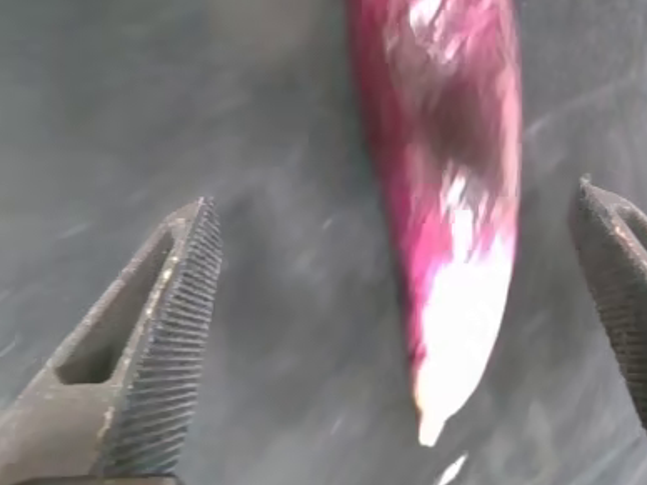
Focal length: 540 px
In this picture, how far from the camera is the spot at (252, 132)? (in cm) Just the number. 15.4
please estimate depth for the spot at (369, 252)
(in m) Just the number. 0.181
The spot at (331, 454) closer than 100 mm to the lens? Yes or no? no
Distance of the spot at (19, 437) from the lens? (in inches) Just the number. 3.1
